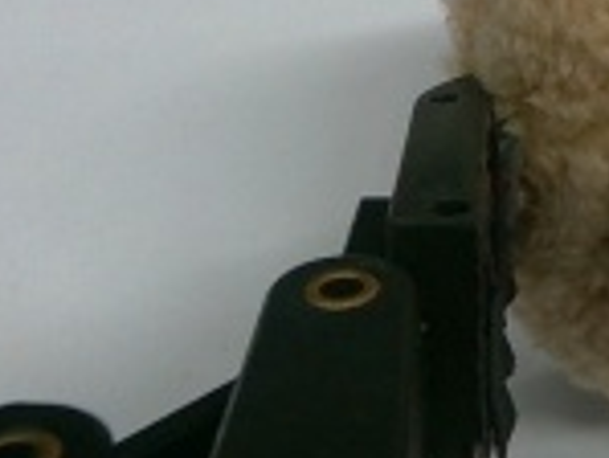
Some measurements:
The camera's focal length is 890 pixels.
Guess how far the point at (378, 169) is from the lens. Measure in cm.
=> 17.7cm
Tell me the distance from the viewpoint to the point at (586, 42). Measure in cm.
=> 8.8cm
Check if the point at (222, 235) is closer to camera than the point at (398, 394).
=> No
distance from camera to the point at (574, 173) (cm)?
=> 9.5cm
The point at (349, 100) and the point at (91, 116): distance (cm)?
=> 5.1cm
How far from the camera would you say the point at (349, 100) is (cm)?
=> 18.6cm
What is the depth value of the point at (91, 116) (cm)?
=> 19.0cm
